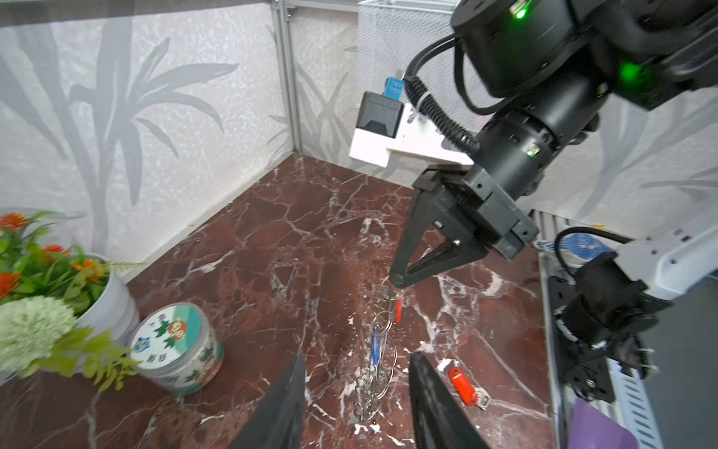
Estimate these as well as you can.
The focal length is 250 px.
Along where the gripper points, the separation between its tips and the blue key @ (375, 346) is 21.0 centimeters.
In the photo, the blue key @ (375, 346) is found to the right of the gripper.
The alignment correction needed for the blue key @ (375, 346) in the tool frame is 3.1 centimeters right and 25.0 centimeters down.
